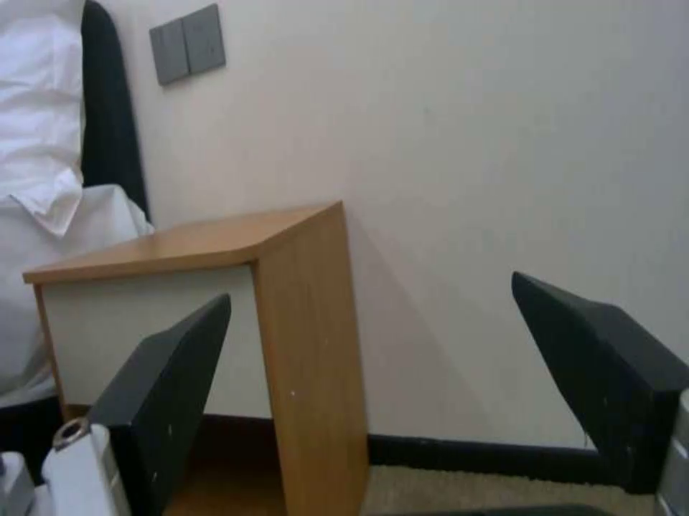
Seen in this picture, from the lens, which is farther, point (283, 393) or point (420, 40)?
point (420, 40)

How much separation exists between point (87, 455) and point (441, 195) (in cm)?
62.1

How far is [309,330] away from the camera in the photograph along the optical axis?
0.509m

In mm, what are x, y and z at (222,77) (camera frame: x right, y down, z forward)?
(-254, -284, 719)

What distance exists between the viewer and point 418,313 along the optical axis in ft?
2.246

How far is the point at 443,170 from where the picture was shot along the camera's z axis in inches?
24.65

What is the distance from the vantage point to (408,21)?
60.0 cm

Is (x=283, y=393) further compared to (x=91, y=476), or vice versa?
(x=283, y=393)

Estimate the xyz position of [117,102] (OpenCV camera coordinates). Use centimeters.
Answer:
(-50.4, -26.2, 76.5)

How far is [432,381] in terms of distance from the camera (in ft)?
2.300

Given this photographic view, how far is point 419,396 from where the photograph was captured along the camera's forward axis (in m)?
0.715

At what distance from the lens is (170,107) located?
30.15 inches

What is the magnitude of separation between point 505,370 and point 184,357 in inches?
26.42

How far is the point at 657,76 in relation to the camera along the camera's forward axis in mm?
515

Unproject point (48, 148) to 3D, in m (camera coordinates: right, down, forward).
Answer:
(-0.548, -0.155, 0.637)

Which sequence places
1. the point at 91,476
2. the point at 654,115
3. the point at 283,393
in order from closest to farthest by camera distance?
the point at 91,476 < the point at 283,393 < the point at 654,115

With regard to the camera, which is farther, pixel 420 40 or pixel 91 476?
pixel 420 40

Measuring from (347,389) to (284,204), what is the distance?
30.7cm

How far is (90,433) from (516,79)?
0.648m

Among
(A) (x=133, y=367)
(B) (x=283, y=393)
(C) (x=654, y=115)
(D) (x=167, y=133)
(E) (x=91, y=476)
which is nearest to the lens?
(E) (x=91, y=476)

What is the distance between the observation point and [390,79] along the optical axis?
0.625m

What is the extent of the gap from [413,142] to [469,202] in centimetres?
12.9

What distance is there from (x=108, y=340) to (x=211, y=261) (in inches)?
8.49
